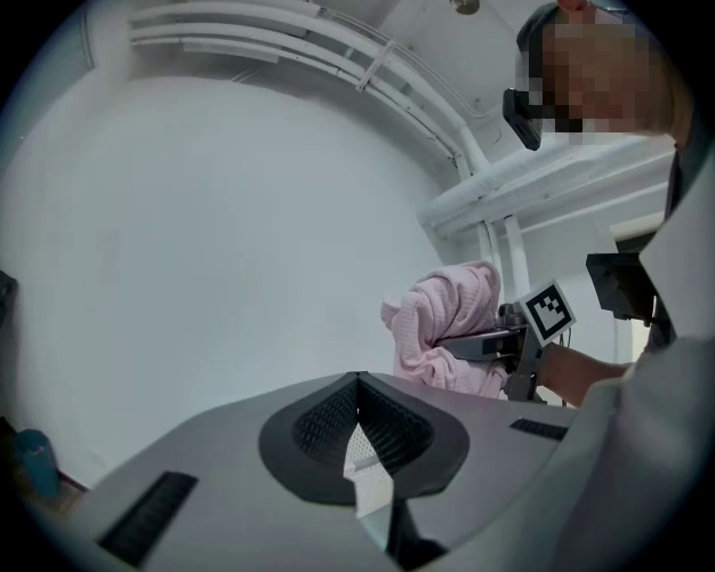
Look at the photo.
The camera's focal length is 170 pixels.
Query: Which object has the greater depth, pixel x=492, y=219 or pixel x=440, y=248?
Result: pixel x=440, y=248
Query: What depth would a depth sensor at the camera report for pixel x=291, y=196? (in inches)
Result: 27.4
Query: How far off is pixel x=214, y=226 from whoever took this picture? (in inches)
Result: 20.5
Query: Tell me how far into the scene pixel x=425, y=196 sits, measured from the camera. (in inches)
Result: 49.2
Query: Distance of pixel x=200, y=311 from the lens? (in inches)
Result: 18.3
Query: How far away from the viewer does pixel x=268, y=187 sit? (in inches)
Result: 25.5
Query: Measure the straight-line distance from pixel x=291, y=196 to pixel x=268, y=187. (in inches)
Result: 4.3
